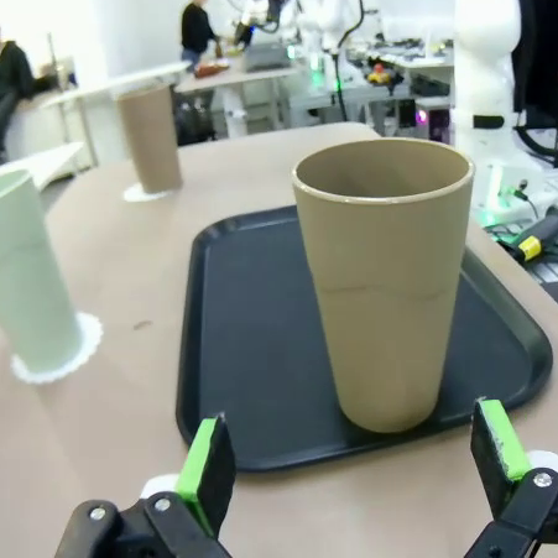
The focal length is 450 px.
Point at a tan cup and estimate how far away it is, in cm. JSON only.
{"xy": [382, 204], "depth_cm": 16.9}
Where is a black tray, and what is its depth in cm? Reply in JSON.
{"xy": [254, 348], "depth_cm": 34.0}
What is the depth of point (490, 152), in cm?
74.7
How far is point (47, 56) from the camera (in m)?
3.21
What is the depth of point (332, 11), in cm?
179.8
